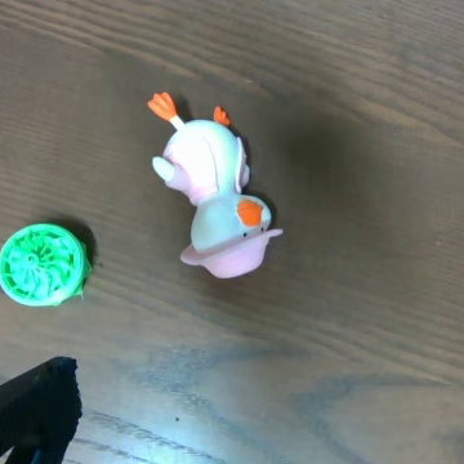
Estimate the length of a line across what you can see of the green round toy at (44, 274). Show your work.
True size ≈ 5.2 cm
Edge pixels: (44, 223), (44, 306)
Apparent size = 306 - 223 = 83 px
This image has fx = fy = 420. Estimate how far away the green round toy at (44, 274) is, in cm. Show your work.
Depth = focal length · true size / apparent size = 420 · 5.2 / 83 = 26.3 cm
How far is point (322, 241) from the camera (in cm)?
30.8
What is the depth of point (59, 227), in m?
0.268
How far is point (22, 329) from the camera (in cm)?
27.4
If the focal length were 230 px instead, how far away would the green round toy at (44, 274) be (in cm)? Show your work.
Depth = focal length · true size / apparent size = 230 · 5.2 / 83 = 14.4 cm
